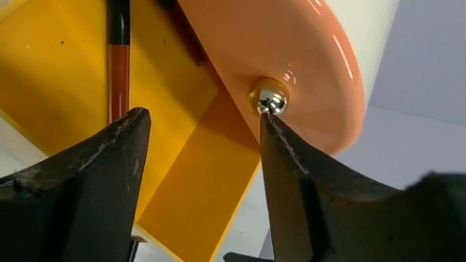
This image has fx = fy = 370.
does the tool need to go right to center on the red lip-gloss tube
Yes or no?
no
does the tool need to go right to center on the shut orange drawer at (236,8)
Yes or no?
yes
How far ahead of your fingertips is the red lip-gloss tube, counting only the way the gripper faces? Tell me briefly.
76 mm or so.
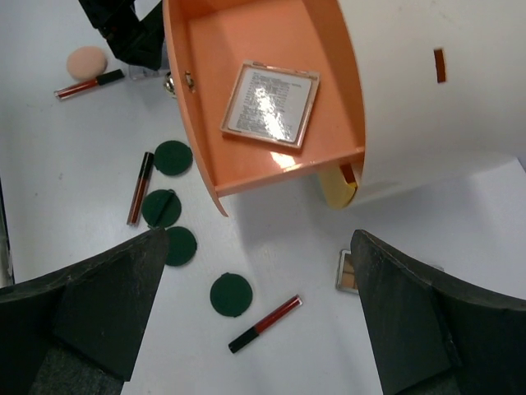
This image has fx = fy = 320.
How far ahead of your fingertips is the reflective lid, counting only the way the gripper faces? Tell me briefly.
149 mm or so.
